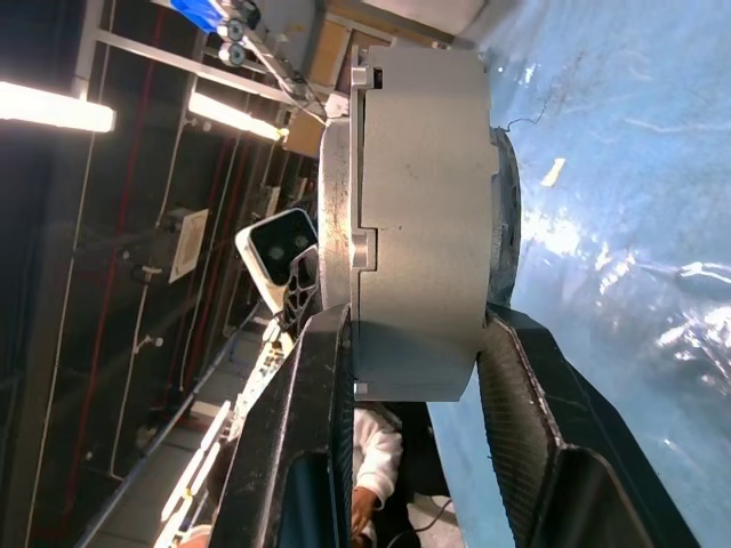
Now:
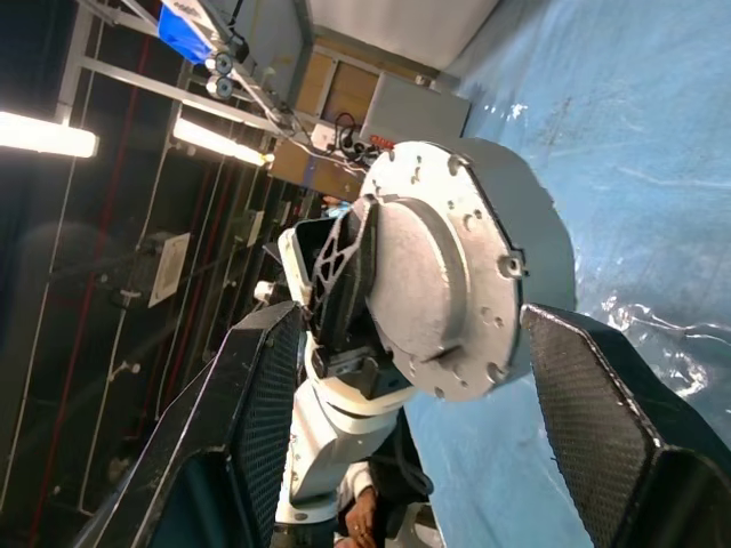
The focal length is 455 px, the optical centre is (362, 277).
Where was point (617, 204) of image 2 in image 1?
[622, 155]
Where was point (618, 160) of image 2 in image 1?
[625, 111]
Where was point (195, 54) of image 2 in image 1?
[208, 21]
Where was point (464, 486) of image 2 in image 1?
[470, 436]
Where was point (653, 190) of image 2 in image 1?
[658, 138]
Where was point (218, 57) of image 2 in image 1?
[230, 24]
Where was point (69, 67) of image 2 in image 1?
[84, 41]
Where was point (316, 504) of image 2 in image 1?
hidden
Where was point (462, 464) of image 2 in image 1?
[468, 415]
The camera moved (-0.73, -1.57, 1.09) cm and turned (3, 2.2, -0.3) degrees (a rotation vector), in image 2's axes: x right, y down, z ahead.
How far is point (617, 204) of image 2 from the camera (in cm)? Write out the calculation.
Same point in image 1: (622, 155)
Lens distortion: small
With the camera's turn undone = (622, 155) rotated by (-3, -2.2, 0.3) degrees = (597, 184)
Shift in x = 597 − 617 = -20 px
Pixels from centre = 597 − 362 = 235 px
Depth = (focal length × move right − pixels from centre × move ahead) / shift = (455 × (-0.73) − 235 × 1.09) / (-20) = (-332.15 − 256.15) / (-20) = -588.3 / (-20) = 29.4 cm
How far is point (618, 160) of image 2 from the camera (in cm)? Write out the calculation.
Same point in image 1: (625, 111)
Lens distortion: small
With the camera's turn undone = (625, 111) rotated by (-3, -2.2, 0.3) degrees = (599, 142)
Shift in x = 599 − 618 = -19 px
Pixels from centre = 599 − 362 = 237 px
Depth = (focal length × move right − pixels from centre × move ahead) / shift = (455 × (-0.73) − 237 × 1.09) / (-19) = (-332.15 − 258.33) / (-19) = -590.48 / (-19) = 31.1 cm
